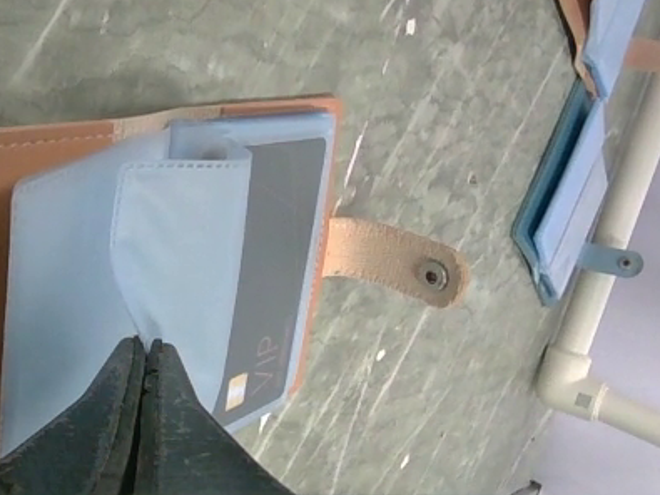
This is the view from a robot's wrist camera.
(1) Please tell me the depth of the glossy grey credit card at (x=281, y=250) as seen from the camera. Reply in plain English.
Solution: The glossy grey credit card at (x=281, y=250) lies at roughly 0.212 meters from the camera.
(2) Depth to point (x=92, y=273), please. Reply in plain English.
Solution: Point (x=92, y=273) appears at a camera distance of 0.153 meters.
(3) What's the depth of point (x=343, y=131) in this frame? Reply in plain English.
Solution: Along the camera's viewing axis, point (x=343, y=131) is 0.246 meters out.
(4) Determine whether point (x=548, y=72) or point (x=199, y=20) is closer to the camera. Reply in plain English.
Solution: Of point (x=199, y=20) and point (x=548, y=72), the one nearer the lens is point (x=199, y=20).
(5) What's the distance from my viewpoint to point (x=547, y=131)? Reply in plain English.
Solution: The depth at point (x=547, y=131) is 0.447 meters.
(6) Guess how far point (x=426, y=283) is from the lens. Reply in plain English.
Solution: Seen from the camera, point (x=426, y=283) lies at a depth of 0.244 meters.
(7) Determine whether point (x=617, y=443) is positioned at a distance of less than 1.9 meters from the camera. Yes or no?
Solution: yes
